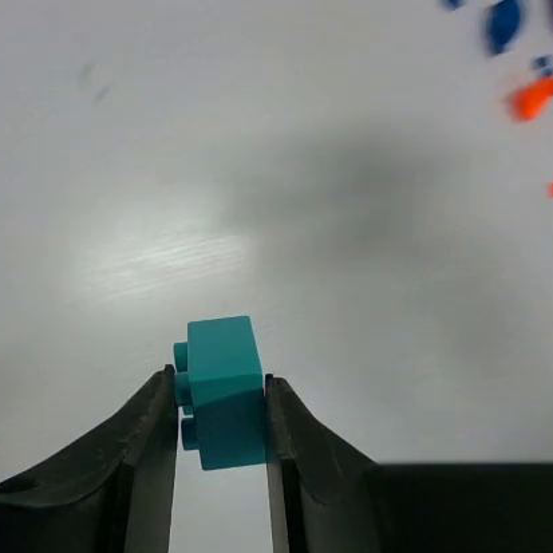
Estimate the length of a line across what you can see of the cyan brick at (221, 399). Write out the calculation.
True size ≈ 4.3 cm
Endpoints: (211, 320), (230, 468)
Apparent size = √((230 - 211)² + (468 - 320)²) = 149 px
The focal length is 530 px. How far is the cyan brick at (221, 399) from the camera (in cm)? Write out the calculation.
Depth = focal length · true size / apparent size = 530 · 4.3 / 149 = 15.3 cm
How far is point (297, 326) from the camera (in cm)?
43.5
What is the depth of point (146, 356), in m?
0.38
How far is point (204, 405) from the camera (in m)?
0.14
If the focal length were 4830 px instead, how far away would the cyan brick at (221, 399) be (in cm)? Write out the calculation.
Depth = focal length · true size / apparent size = 4830 · 4.3 / 149 = 139.4 cm
